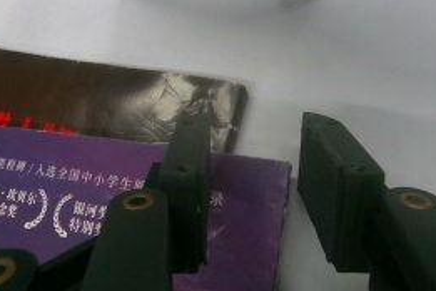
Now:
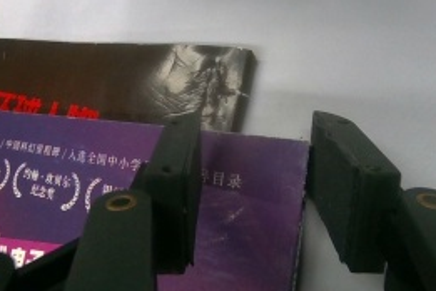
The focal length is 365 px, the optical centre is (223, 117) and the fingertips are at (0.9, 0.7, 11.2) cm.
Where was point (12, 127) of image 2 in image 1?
out of view
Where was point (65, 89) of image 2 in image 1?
[40, 105]
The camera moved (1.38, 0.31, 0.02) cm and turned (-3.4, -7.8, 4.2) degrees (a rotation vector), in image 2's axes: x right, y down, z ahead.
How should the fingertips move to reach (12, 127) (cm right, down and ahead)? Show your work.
Match in image 1: out of view, so can't triangulate
Depth by eye: about 15.8 cm
Right of the camera = (x - centre x) * depth / focal length = (12 - 223) * 15.8 / 365 = -9.1 cm
Down from the camera = (y - centre y) * depth / focal length = (127 - 117) * 15.8 / 365 = 0.4 cm
Offset = (right, down, depth) - fingertips = (-9.1, 0.4, 15.8) - (0.9, 0.7, 11.2) = (-10.0, -0.3, 4.6) cm
Is that point where the fingertips would close? no
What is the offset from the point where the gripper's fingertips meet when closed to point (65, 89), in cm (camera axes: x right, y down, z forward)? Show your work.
Match in image 1: (40, 105)
Lens distortion: small
Corrected for the turn = (40, 105) rotated by (3.4, 7.8, -4.2) degrees = (97, 96)
Shift in x = 97 - 65 = 32 px
Pixels from centre = 97 - 223 = -126 px
Depth = (focal length * move right - pixels from centre * move ahead) / shift = (365 * 1.38 - (-126) * 0.02) / 32 = (503.7 - (-2.52)) / 32 = 506.22 / 32 = 15.8 cm
Right of the camera = (x - centre x) * depth / focal length = (65 - 223) * 15.8 / 365 = -6.8 cm
Down from the camera = (y - centre y) * depth / focal length = (89 - 117) * 15.8 / 365 = -1.2 cm
Offset = (right, down, depth) - fingertips = (-6.8, -1.2, 15.8) - (0.9, 0.7, 11.2) = (-7.7, -1.9, 4.6) cm
Is that point where the fingertips would close? no
